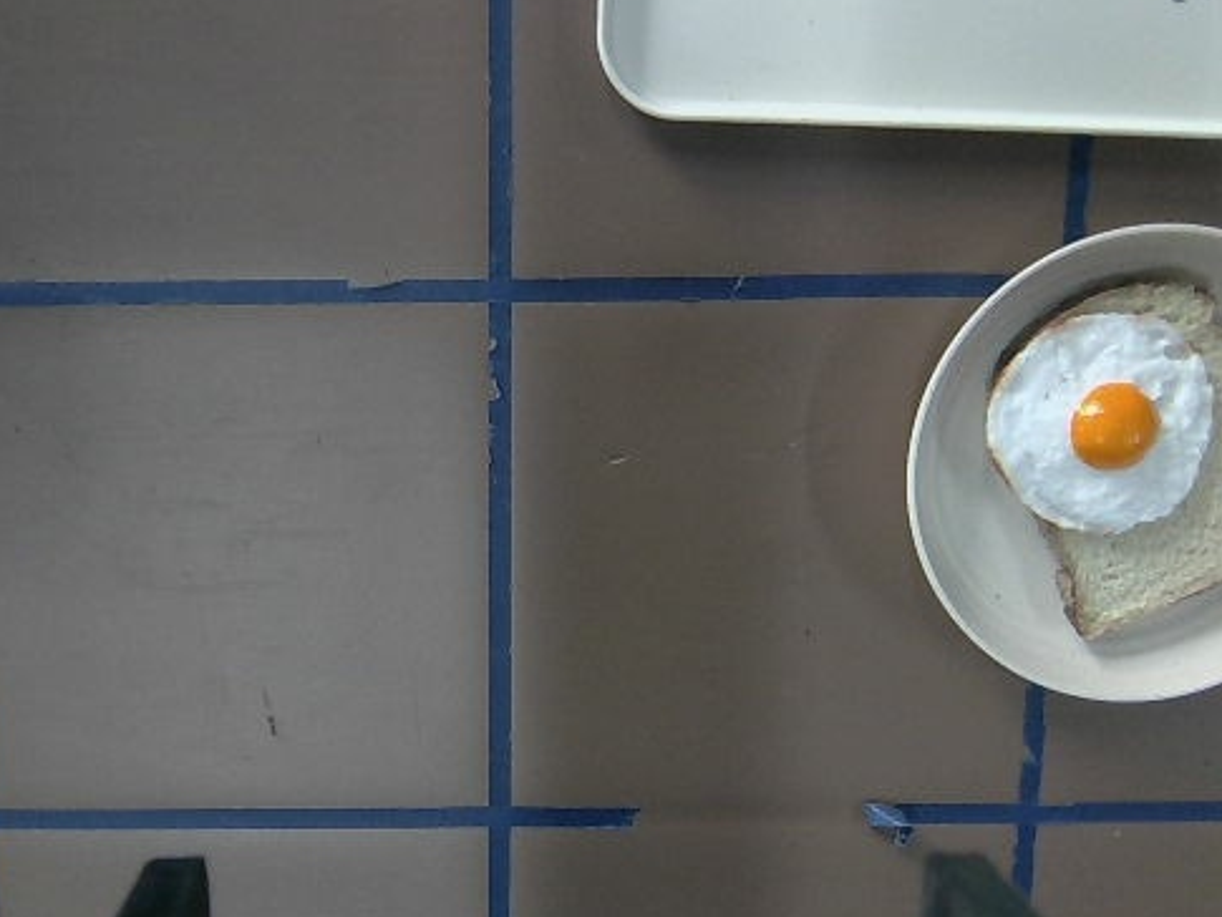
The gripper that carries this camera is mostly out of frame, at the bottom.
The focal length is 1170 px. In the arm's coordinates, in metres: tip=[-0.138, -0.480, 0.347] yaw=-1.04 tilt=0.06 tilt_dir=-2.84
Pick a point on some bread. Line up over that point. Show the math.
Bread: at (1117, 578)
Where the gripper would land: (504, 471)
Error right in the image ≈ 0.260 m
Error up in the image ≈ -0.046 m
Image right, in the arm's axes = (cos(yaw), sin(yaw)) = (cos(-1.04), sin(-1.04)) = (0.506, -0.862)
Image up, in the arm's axes = (-sin(yaw), cos(yaw)) = (0.862, 0.506)
Move = error right × image right + error up × image up = 0.260 × (0.506, -0.862) + (-0.046) × (0.862, 0.506) = (0.092, -0.247) m
Goal = tip + move = (-0.138, -0.480) + (0.092, -0.247) = (-0.046, -0.727) m
Length of the move = √(0.092² + (-0.247)²) = 0.264 m
Lined up already (within 0.02 m)? 0.264 ≥ 0.02, so no
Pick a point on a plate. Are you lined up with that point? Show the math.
Plate: at (981, 550)
Where the gripper would land: (504, 471)
Error right in the image ≈ 0.206 m
Error up in the image ≈ -0.035 m
Image right, in the arm's axes = (cos(yaw), sin(yaw)) = (cos(-1.04), sin(-1.04)) = (0.506, -0.862)
Image up, in the arm's axes = (-sin(yaw), cos(yaw)) = (0.862, 0.506)
Move = error right × image right + error up × image up = 0.206 × (0.506, -0.862) + (-0.035) × (0.862, 0.506) = (0.074, -0.195) m
Goal = tip + move = (-0.138, -0.480) + (0.074, -0.195) = (-0.064, -0.675) m
Length of the move = √(0.074² + (-0.195)²) = 0.209 m
Lined up (within 0.02 m)? 0.209 ≥ 0.02, so no
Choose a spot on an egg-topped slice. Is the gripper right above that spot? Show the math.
Egg-topped slice: at (1099, 419)
Where the gripper would land: (504, 471)
Error right in the image ≈ 0.238 m
Error up in the image ≈ 0.025 m
Image right, in the arm's axes = (cos(yaw), sin(yaw)) = (cos(-1.04), sin(-1.04)) = (0.506, -0.862)
Image up, in the arm's axes = (-sin(yaw), cos(yaw)) = (0.862, 0.506)
Move = error right × image right + error up × image up = 0.238 × (0.506, -0.862) + 0.025 × (0.862, 0.506) = (0.142, -0.193) m
Goal = tip + move = (-0.138, -0.480) + (0.142, -0.193) = (0.004, -0.673) m
Length of the move = √(0.142² + (-0.193)²) = 0.240 m
Lined up (within 0.02 m)? 0.240 ≥ 0.02, so no
